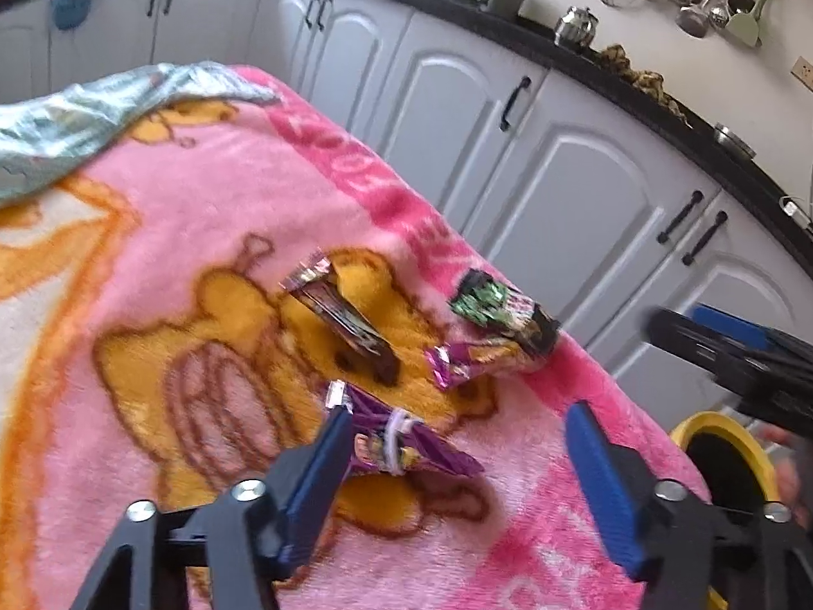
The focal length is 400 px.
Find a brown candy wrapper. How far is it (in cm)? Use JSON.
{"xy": [313, 281], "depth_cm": 21.7}
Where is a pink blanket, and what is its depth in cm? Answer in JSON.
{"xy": [128, 351], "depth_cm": 15.8}
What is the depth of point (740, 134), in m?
0.859
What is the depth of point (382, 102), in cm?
92.9
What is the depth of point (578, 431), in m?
0.108
